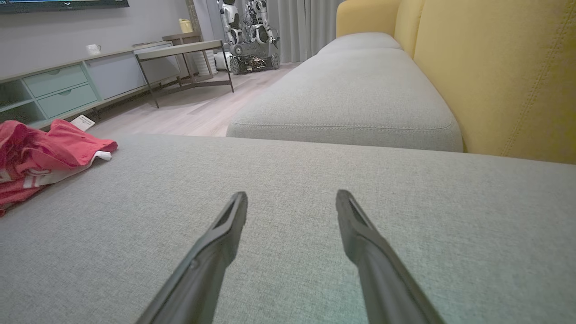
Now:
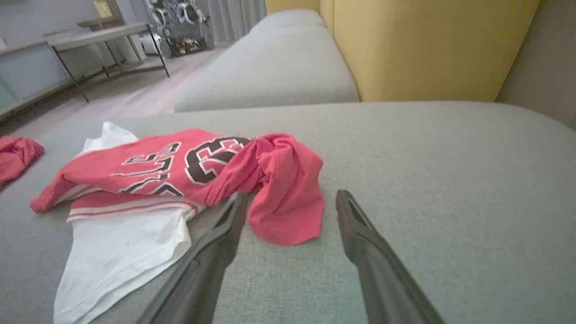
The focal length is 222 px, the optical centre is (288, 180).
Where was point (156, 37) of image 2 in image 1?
[228, 53]
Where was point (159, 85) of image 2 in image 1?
[223, 98]
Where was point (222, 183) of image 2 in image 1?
out of view
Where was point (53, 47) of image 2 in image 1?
[136, 55]
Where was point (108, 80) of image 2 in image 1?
[179, 89]
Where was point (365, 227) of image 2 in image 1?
on the gripper
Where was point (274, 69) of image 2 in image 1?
[349, 93]
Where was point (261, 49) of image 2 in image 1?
[332, 69]
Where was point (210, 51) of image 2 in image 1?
[275, 71]
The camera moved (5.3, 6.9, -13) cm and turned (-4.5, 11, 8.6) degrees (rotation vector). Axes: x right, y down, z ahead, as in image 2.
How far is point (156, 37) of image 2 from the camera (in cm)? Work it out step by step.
Match in image 1: (228, 53)
Lens distortion: small
With the camera's turn undone = (228, 53) rotated by (4.5, -11, -8.6) degrees = (152, 32)
Parallax in y = 32 - 37 = -5 px, too small to triangulate
Depth ≈ 284.7 cm
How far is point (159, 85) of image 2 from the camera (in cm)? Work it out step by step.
Match in image 1: (223, 98)
Lens distortion: small
With the camera's turn undone = (223, 98) rotated by (4.5, -11, -8.6) degrees = (155, 85)
Parallax in x = 155 - 159 = -4 px, too small to triangulate
Depth ≈ 196.4 cm
